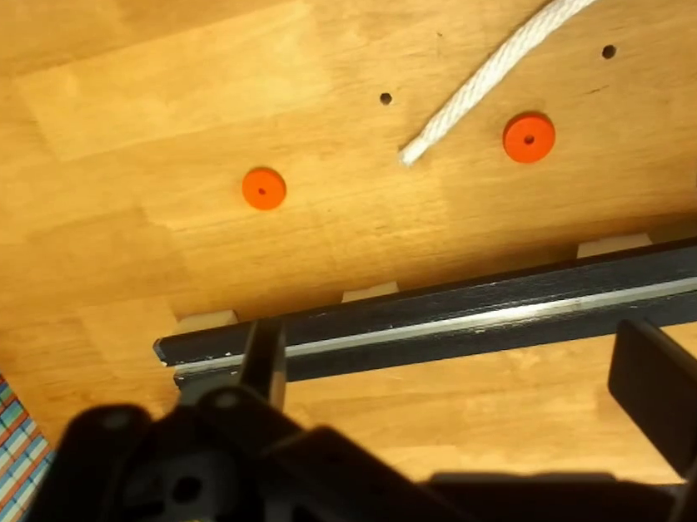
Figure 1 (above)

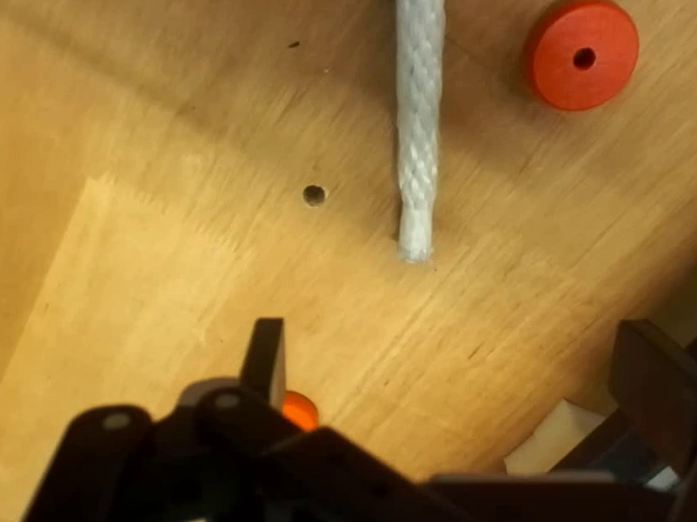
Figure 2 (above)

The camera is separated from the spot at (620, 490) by 3.7 inches.
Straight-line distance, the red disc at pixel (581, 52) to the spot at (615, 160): 1.9 inches.
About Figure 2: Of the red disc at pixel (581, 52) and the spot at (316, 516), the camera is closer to the spot at (316, 516).
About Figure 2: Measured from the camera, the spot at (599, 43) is 8.5 inches away.
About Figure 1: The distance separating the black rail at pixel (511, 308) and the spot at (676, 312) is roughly 4.8 inches.
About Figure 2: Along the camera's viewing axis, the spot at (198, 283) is 11.3 inches out.
